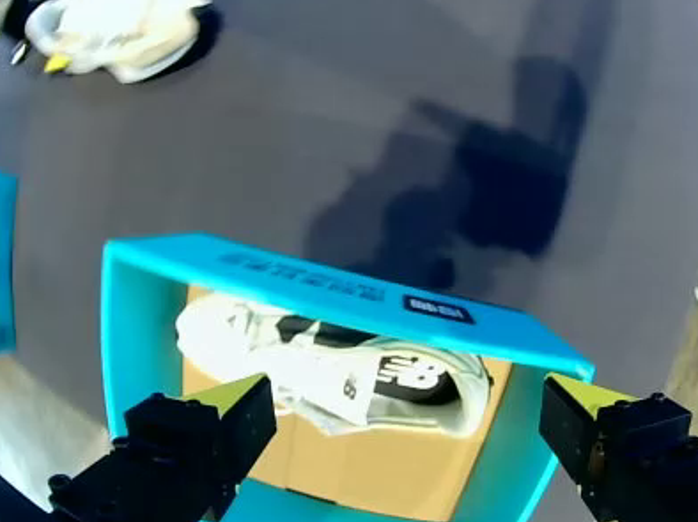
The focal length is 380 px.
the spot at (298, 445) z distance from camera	15.6 in
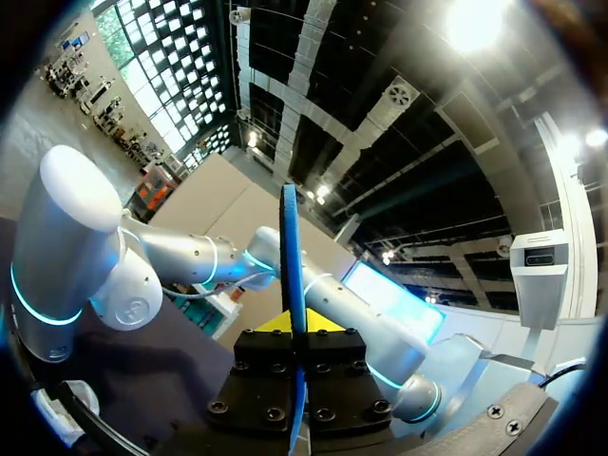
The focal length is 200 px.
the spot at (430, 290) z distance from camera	329.2 in
